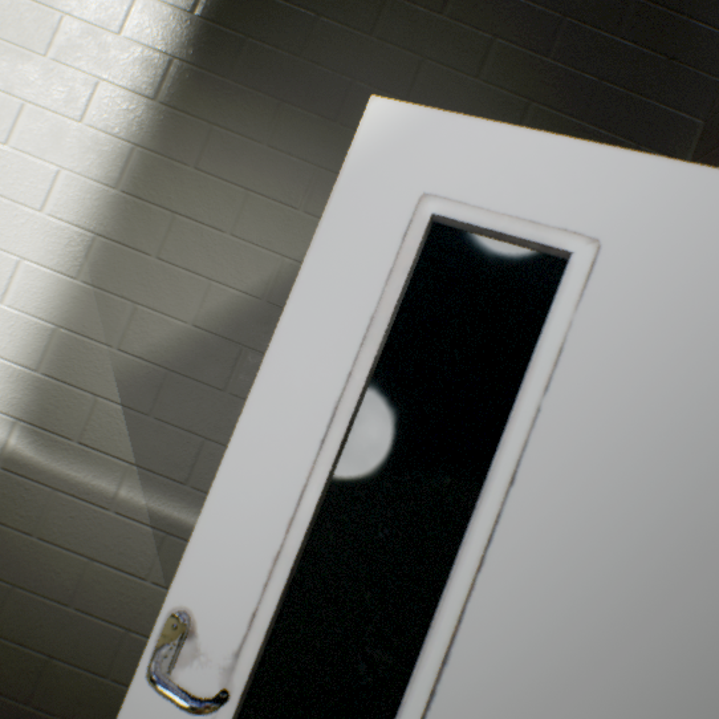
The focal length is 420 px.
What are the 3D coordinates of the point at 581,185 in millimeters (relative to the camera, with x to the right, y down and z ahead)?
(383, -300, 719)

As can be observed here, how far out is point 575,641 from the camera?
64 centimetres

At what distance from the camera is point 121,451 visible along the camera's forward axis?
4.71ft

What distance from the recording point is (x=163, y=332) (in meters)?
1.45

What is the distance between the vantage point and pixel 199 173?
1466 millimetres

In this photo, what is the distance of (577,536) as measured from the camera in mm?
653

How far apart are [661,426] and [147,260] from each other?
1499mm

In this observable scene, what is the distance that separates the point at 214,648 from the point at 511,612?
20.7 inches

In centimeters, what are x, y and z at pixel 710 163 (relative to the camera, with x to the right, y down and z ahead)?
(114, -64, 135)

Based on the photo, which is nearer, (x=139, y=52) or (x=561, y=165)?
(x=561, y=165)

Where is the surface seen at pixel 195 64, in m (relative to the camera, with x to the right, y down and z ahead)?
(-0.56, -1.02, 1.48)

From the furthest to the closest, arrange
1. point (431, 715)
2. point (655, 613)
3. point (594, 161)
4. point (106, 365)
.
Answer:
point (106, 365), point (594, 161), point (431, 715), point (655, 613)

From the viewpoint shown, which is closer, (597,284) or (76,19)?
(597,284)

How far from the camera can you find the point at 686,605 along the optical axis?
607 millimetres

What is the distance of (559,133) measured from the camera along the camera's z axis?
147cm

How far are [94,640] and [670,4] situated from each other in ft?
9.67

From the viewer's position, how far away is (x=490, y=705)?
0.65 m

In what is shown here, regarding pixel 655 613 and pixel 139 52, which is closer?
pixel 655 613

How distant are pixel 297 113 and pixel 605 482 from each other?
145 cm

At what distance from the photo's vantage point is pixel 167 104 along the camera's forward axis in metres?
1.48

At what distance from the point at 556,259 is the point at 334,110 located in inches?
43.1

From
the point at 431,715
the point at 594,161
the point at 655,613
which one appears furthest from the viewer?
the point at 594,161

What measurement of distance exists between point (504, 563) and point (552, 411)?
25 cm
